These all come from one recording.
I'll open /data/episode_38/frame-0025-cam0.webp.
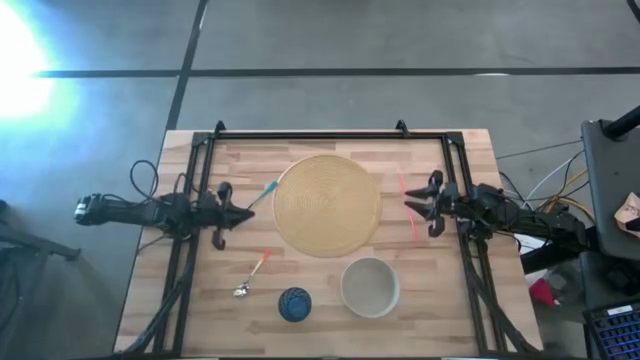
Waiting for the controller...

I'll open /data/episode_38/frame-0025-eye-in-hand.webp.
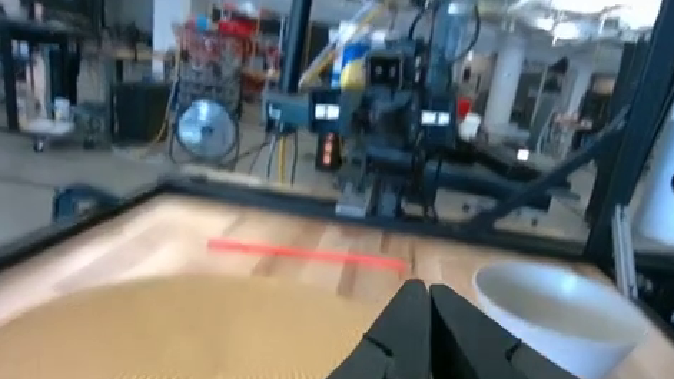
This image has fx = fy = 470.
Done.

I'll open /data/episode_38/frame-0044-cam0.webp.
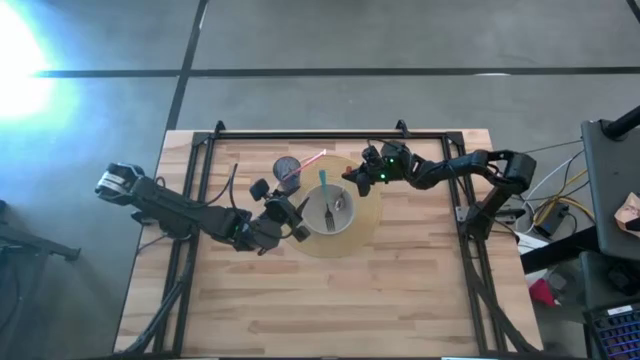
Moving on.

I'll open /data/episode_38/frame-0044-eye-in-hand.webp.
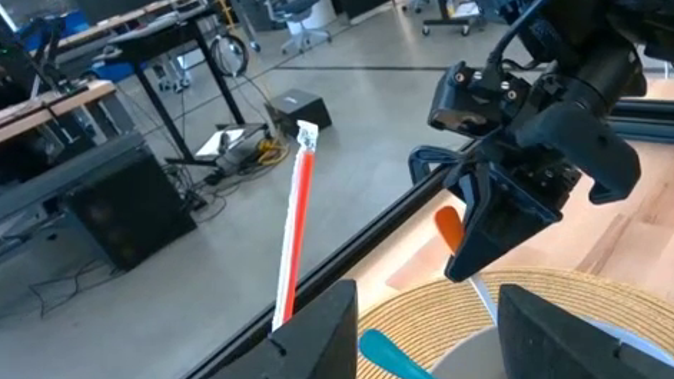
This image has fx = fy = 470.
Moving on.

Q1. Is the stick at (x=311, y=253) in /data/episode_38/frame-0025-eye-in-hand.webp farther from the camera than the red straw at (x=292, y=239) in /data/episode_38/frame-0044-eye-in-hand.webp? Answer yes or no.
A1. Yes

